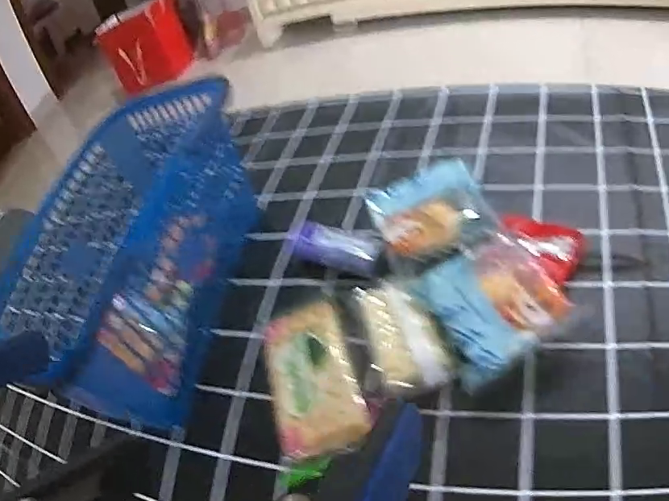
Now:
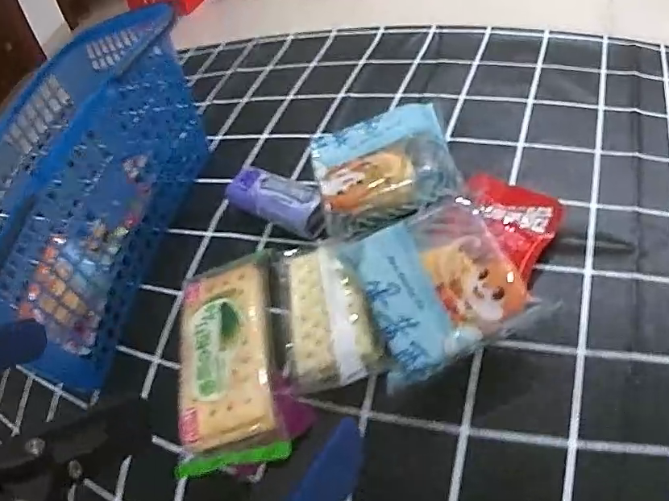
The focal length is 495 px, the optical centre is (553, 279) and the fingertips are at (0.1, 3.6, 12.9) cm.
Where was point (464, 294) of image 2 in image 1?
[518, 308]
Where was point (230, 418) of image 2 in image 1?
[328, 429]
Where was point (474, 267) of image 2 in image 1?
[522, 287]
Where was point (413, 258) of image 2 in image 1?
[473, 284]
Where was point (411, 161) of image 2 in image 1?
[455, 208]
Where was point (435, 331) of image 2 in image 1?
[500, 339]
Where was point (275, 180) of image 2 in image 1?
[333, 231]
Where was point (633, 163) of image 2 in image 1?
[631, 191]
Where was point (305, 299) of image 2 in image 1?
[382, 327]
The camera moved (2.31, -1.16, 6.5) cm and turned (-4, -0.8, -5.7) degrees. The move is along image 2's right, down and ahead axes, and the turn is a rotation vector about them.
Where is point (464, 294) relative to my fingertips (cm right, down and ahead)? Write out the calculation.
Same point in image 1: (518, 308)
Lens distortion: small
With the camera's turn undone = (518, 308) rotated by (4, 0.8, 5.7) degrees = (524, 270)
Shift in x = 524 - 464 = 60 px
Pixels from centre = 524 - 553 = -29 px
Depth = (focal length * move right - pixels from centre * move ahead) / shift = (495 * 2.31 - (-29) * 6.5) / 60 = (1143.45 - (-188.5)) / 60 = 1331.95 / 60 = 22.2 cm
Right of the camera = (x - centre x) * depth / focal length = (464 - 553) * 22.2 / 495 = -4.0 cm
Down from the camera = (y - centre y) * depth / focal length = (294 - 279) * 22.2 / 495 = 0.7 cm
Offset = (right, down, depth) - fingertips = (-4.0, 0.7, 22.2) - (0.1, 3.6, 12.9) = (-4.1, -2.9, 9.3) cm
Between the fingers? no
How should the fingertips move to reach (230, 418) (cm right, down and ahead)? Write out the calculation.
Same point in image 1: (328, 429)
Lens distortion: too large to triangulate
Depth ~ 19.0 cm
Right of the camera ~ -15.3 cm
Down from the camera ~ 6.5 cm
Offset = (right, down, depth) - fingertips = (-15.3, 6.5, 19.0) - (0.1, 3.6, 12.9) = (-15.4, 2.9, 6.1) cm
Between the fingers? no
